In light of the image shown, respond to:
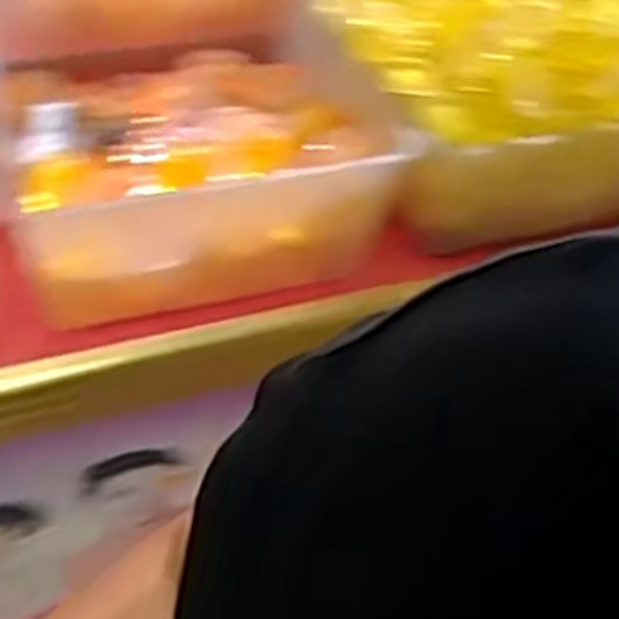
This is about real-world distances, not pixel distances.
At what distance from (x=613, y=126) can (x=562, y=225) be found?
12.4cm

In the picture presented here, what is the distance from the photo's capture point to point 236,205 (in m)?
0.74

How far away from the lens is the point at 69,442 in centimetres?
85.0

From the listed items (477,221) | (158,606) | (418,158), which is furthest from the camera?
(477,221)

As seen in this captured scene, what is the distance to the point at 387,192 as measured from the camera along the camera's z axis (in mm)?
779

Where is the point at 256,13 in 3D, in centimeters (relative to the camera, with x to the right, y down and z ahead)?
(-5.1, -28.2, 96.4)

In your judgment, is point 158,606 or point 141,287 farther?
point 141,287

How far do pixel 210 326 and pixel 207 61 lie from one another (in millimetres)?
323

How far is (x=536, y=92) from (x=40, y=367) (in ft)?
1.42

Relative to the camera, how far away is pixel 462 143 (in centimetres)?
78.0

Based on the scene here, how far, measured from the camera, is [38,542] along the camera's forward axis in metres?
0.99

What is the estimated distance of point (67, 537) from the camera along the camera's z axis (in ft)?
3.28

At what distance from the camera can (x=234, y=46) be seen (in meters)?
0.99

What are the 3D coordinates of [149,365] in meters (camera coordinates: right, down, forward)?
(-0.120, 0.042, 0.778)

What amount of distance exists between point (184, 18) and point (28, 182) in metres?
0.26

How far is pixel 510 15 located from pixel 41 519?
609mm

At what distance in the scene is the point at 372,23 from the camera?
0.82 metres

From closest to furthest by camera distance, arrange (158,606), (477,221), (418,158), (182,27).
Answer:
(158,606) → (418,158) → (477,221) → (182,27)

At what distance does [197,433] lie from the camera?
925 mm

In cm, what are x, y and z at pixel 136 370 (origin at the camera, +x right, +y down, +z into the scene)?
(-12.9, 4.6, 77.5)

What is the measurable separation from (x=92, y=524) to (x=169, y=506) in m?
0.07

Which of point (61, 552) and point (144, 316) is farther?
point (61, 552)

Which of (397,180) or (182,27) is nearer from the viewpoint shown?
(397,180)
